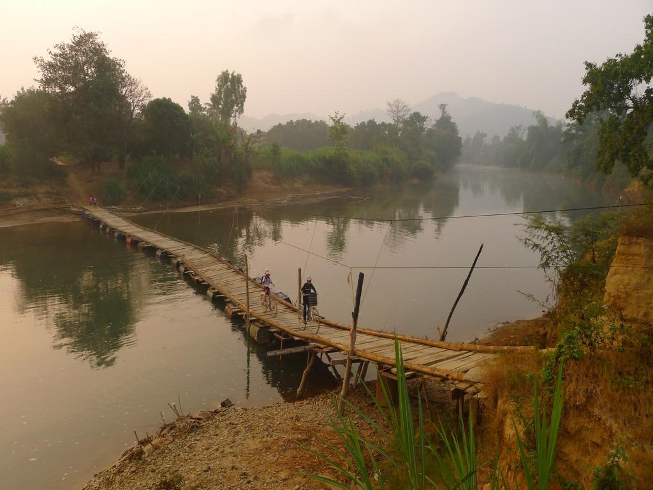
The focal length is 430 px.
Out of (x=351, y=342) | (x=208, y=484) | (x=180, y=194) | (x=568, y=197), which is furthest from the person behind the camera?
(x=568, y=197)

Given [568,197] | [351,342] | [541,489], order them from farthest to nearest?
[568,197] → [351,342] → [541,489]

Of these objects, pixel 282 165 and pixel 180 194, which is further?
pixel 282 165

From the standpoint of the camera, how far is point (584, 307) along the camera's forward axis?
1062 centimetres

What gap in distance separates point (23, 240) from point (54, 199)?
575 inches

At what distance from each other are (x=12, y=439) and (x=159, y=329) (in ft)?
26.7

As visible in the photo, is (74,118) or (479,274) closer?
(479,274)

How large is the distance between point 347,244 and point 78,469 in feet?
95.0

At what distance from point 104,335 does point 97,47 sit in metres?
46.4

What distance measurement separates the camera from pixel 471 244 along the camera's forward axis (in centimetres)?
3875

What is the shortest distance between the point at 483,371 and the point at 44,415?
13.5 m

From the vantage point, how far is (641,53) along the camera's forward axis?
60.3 ft

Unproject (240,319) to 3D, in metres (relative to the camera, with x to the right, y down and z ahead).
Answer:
(-4.33, 3.72, 21.38)

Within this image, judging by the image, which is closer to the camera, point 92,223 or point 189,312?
point 189,312

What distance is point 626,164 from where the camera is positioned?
65.9 ft

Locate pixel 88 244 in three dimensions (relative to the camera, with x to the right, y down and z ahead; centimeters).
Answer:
(-2035, -8, 3653)

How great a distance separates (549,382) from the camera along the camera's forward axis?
27.4 feet

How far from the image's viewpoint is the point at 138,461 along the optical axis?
427 inches

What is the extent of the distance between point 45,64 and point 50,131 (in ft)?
24.2

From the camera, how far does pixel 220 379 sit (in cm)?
1595

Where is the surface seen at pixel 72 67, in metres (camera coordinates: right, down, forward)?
(-29.74, -20.71, 49.91)

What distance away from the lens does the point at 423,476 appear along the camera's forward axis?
3.31 meters

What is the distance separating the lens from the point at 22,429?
42.6ft
